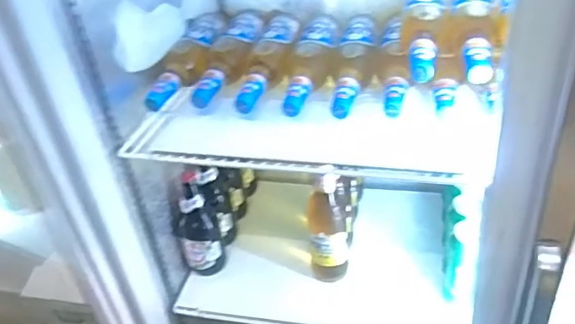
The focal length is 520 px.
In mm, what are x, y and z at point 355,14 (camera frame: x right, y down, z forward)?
(127, -270, 937)

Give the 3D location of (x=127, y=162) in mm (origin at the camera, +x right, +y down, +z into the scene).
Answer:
(-240, 0, 806)

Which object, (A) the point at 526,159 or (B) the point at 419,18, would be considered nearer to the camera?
(A) the point at 526,159

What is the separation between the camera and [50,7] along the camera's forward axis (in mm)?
638

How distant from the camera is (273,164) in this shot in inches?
28.15

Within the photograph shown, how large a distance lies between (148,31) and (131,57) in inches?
2.55

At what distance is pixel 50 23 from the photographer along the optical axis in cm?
64.3

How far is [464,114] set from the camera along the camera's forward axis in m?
0.773

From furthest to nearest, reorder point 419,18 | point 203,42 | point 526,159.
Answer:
point 203,42, point 419,18, point 526,159

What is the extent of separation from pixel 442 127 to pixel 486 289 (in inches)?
10.04

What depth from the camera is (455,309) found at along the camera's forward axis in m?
0.884

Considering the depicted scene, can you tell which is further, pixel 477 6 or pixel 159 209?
pixel 159 209

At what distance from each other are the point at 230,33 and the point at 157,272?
0.437 metres

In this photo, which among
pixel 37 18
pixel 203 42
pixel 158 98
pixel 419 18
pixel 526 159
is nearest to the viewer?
pixel 526 159

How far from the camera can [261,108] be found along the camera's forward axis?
83.4 cm

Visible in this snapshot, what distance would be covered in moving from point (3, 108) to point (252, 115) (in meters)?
0.343

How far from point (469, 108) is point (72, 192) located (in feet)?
1.863

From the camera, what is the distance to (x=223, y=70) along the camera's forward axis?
2.779ft

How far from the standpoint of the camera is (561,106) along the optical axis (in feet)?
1.475

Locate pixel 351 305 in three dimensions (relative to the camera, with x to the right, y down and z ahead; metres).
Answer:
(0.120, 0.261, 0.945)

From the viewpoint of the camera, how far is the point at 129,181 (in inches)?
31.99

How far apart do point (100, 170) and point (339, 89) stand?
36.4 cm

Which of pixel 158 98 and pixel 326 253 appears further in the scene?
pixel 326 253
